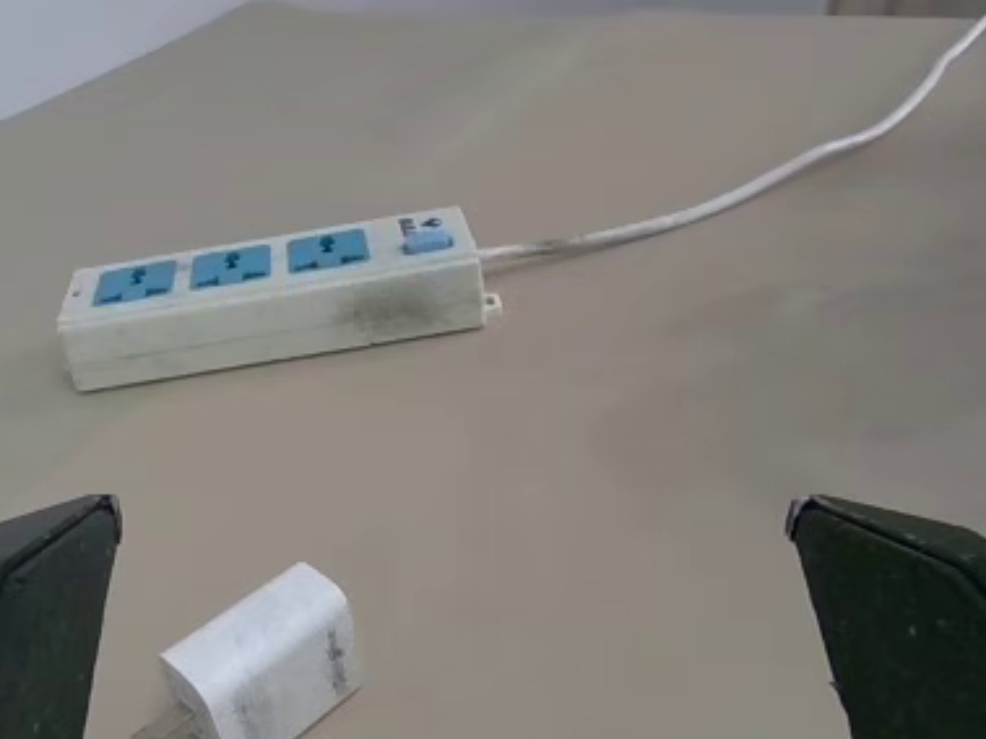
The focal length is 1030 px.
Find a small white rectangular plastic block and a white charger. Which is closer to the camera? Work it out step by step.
Small white rectangular plastic block: pixel (349, 284), depth ≈ 39.5 cm
White charger: pixel (269, 667), depth ≈ 24.1 cm
Depths: 24.1 < 39.5
Closer: white charger
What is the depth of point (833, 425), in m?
0.330
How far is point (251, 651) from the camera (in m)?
0.241
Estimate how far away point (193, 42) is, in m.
0.841
